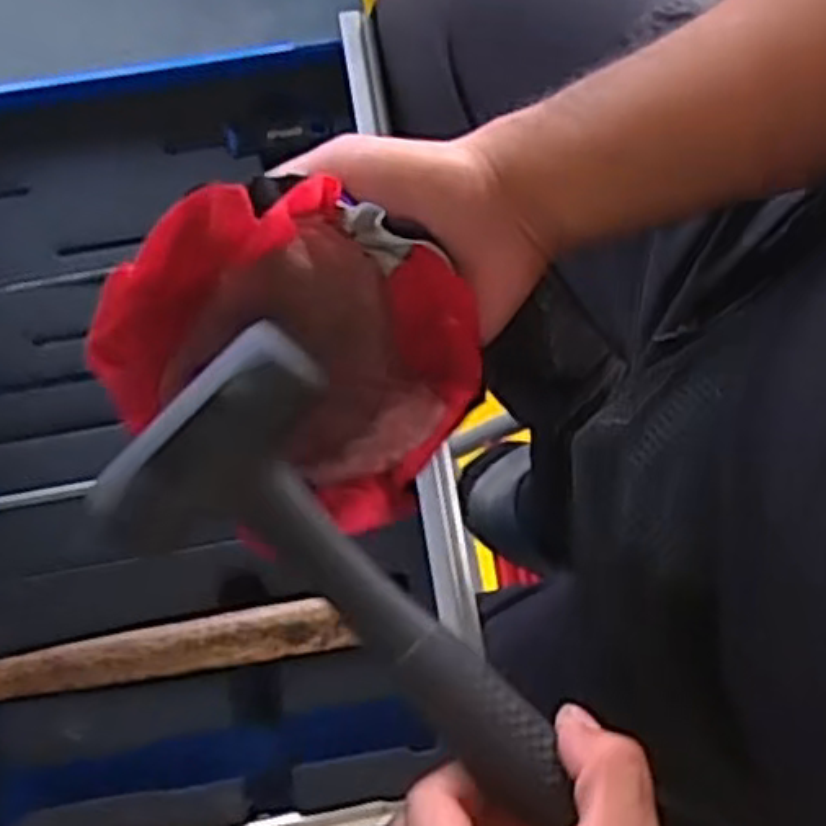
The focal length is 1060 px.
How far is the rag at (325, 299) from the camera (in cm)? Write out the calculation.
Endpoints: (121, 264), (460, 423)
True span ~ 14.6 cm
Span in the image = sqrt((460 - 121)**2 + (423 - 264)**2) = 374 px
Distance = focal length * true span / span in the image = 1060 * 14.6 / 374 = 41.4 cm
